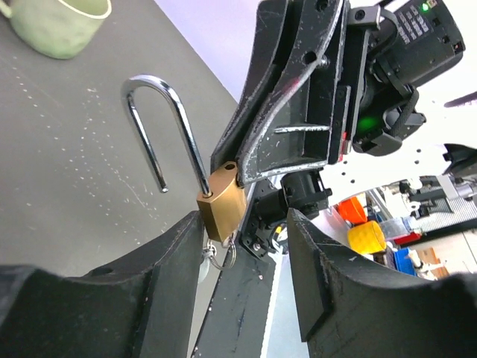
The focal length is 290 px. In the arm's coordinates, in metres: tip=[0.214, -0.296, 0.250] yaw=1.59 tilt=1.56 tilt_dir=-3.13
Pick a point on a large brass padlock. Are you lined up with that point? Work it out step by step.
Large brass padlock: at (220, 199)
Spot straight below the gripper: (68, 307)
Offset right in the picture ≈ -0.021 m (as if seen from straight overhead; perspective puts the point's pixel right of the landing spot)
Offset up in the picture ≈ -0.004 m
Picture right, in the arm's axes = (cos(yaw), sin(yaw)) = (cos(1.59), sin(1.59)) = (-0.019, 1.000)
Picture up, in the arm's axes = (-sin(yaw), cos(yaw)) = (-1.000, -0.019)
Move = offset right * picture right + offset up * picture up = -0.021 * (-0.019, 1.000) + (-0.004) * (-1.000, -0.019) = (0.004, -0.021) m
New position = tip + move = (0.214, -0.296) + (0.004, -0.021) = (0.218, -0.317) m
Distance to move = sqrt(0.004^2 + (-0.021)^2) = 0.021 m
Lined up (within 0.02 m)? 0.021 >= 0.02, so no
